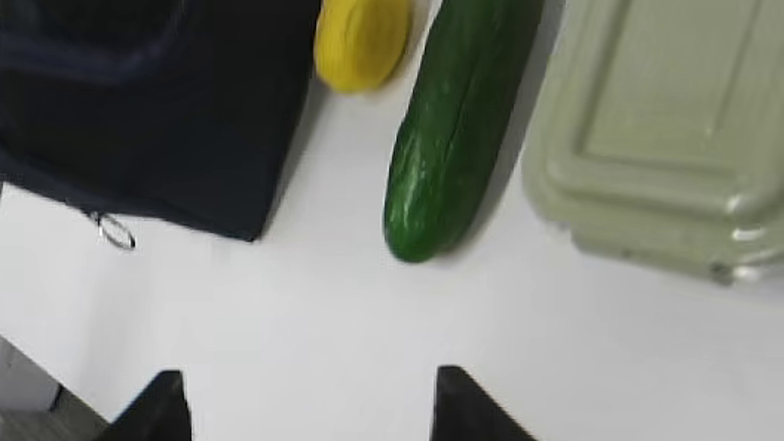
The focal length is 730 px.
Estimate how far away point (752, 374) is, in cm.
24.3
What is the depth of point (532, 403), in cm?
30.1
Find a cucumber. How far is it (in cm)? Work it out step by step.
Location: (481, 33)
Endpoints: (417, 80), (511, 109)
Size in pixels = √((511 − 417)² + (109 − 80)²) = 98 px
Actual size ≈ 4.3 cm
Distance = focal length × actual size / size in pixels = 730 × 4.3 / 98 = 32.0 cm
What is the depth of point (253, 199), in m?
0.440
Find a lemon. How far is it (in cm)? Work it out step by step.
Location: (363, 28)
Endpoints: (319, 16), (407, 36)
Size in pixels = √((407 − 319)² + (36 − 16)²) = 90 px
Actual size ≈ 4.7 cm
Distance = focal length × actual size / size in pixels = 730 × 4.7 / 90 = 38.1 cm
